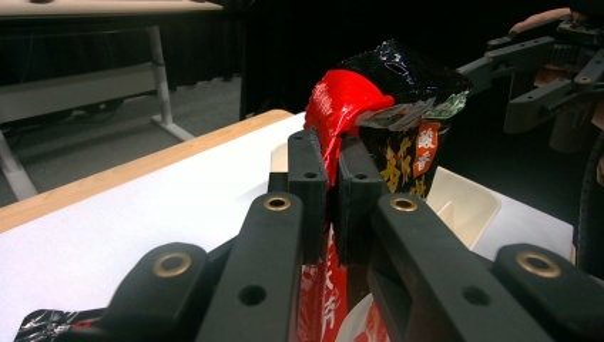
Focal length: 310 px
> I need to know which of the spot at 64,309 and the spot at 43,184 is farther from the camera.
the spot at 43,184
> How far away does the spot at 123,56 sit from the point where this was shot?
approximately 193.8 cm
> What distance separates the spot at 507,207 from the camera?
approximately 47.1 cm
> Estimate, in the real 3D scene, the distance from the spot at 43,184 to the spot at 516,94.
approximately 175.5 cm
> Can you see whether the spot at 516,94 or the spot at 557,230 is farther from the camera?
the spot at 557,230
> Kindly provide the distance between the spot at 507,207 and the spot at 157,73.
approximately 174.8 cm
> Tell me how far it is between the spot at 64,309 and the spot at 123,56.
approximately 208.0 cm
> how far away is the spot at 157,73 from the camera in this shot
approximately 168.6 cm
